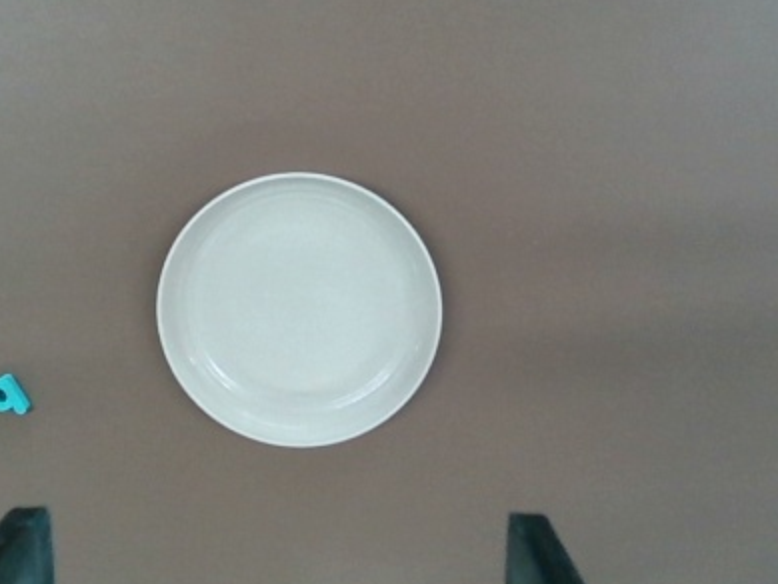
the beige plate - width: 20 centimetres
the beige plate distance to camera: 56 centimetres
